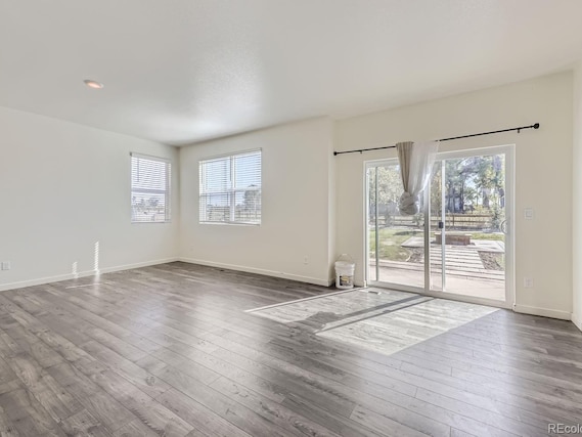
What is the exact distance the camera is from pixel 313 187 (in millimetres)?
4526

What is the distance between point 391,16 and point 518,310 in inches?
132

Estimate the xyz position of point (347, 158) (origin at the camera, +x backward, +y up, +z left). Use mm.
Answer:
(-4465, 952, -882)

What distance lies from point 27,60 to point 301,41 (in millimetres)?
2681

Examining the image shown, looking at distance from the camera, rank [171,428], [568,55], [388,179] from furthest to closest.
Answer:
1. [388,179]
2. [568,55]
3. [171,428]

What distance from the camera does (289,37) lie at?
7.82ft

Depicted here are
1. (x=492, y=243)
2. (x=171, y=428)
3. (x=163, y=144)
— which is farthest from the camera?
(x=163, y=144)

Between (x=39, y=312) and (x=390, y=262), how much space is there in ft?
14.6

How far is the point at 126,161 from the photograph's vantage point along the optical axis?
542 centimetres

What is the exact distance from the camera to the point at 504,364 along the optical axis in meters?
2.14

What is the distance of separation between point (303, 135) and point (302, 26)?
2.39 metres

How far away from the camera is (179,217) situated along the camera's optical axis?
6.53 metres

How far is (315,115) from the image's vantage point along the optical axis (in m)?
4.35

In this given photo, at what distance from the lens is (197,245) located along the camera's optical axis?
6.20 m

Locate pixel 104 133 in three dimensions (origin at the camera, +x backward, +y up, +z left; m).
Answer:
(-5.09, 1.55, 3.40)

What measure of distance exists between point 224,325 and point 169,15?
272cm

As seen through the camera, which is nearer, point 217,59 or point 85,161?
point 217,59

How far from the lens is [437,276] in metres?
3.83

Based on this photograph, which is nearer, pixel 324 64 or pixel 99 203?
pixel 324 64

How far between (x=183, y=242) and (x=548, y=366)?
6.24 metres

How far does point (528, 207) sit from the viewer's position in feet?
10.6

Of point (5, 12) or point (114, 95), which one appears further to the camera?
point (114, 95)

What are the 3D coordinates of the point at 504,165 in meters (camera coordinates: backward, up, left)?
(-3.41, 0.64, -2.55)
